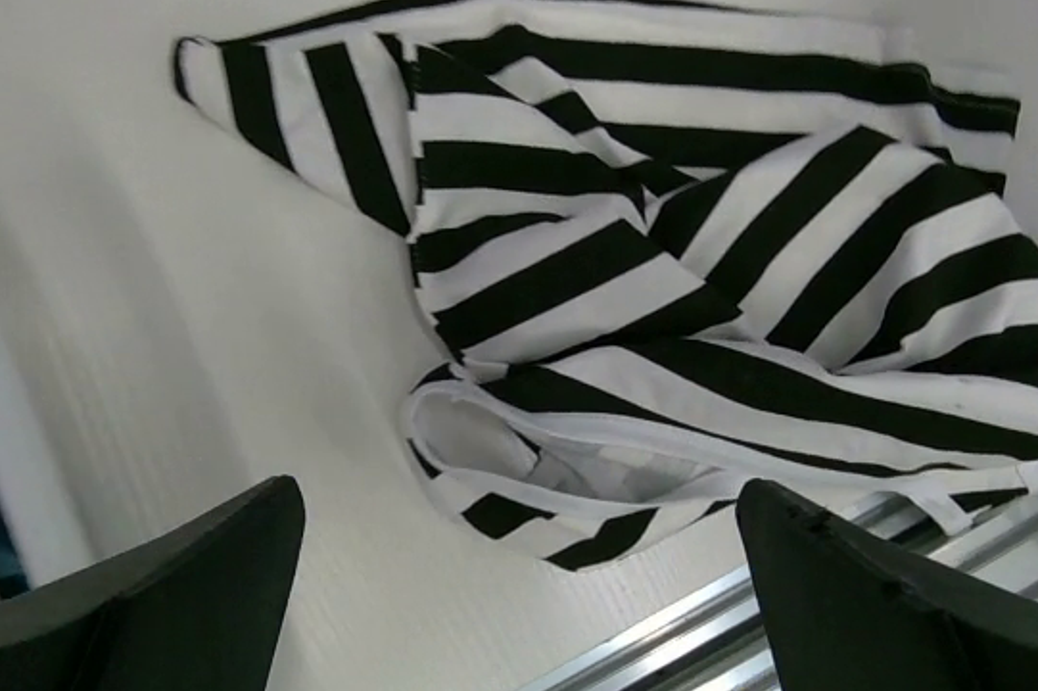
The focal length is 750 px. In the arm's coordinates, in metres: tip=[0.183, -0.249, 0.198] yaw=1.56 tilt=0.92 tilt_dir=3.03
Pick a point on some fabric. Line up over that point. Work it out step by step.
Fabric: pixel (718, 250)
Where the gripper would land: (482, 474)
Offset right in the picture ~ 0.098 m
Offset up in the picture ~ 0.093 m
Picture right, in the arm's axes = (cos(yaw), sin(yaw)) = (cos(1.56), sin(1.56)) = (0.011, 1.000)
Picture up, in the arm's axes = (-sin(yaw), cos(yaw)) = (-1.000, 0.011)
Move = offset right * picture right + offset up * picture up = 0.098 * (0.011, 1.000) + 0.093 * (-1.000, 0.011) = (-0.092, 0.099) m
Goal = tip + move = (0.183, -0.249) + (-0.092, 0.099) = (0.091, -0.150) m
Length of the move = sqrt((-0.092)**2 + 0.099**2) = 0.135 m
Lined up before the move (within 0.02 m)? 0.135 >= 0.02, so no
